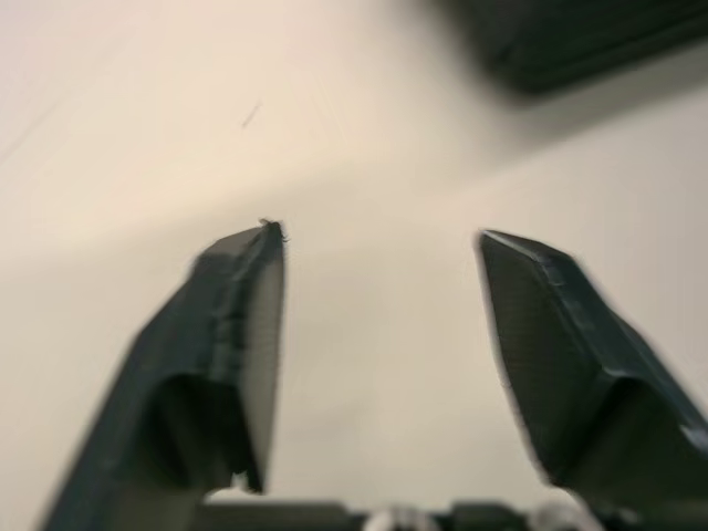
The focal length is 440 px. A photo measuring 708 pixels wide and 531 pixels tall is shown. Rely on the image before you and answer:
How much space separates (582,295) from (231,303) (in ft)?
0.17

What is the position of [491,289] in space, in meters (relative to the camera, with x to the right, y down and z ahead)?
(0.030, 0.005, 0.096)

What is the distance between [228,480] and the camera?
0.07m

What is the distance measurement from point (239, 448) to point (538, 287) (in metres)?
0.05

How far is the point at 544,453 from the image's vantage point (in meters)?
0.07

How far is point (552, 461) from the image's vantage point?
6.9cm

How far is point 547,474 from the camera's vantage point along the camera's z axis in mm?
72

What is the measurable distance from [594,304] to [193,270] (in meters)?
0.06

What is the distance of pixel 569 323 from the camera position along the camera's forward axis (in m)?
0.06

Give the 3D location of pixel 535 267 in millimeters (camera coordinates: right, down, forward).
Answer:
(30, 0, 71)

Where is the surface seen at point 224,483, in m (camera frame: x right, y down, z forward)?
(-0.020, 0.034, 0.067)

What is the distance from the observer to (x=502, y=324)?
3.54 inches

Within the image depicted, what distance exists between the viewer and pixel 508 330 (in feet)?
0.28

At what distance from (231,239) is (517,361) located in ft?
0.19

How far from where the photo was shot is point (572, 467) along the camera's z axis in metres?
0.07

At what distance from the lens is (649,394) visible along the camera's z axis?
56mm

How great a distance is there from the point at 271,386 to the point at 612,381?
0.05 metres
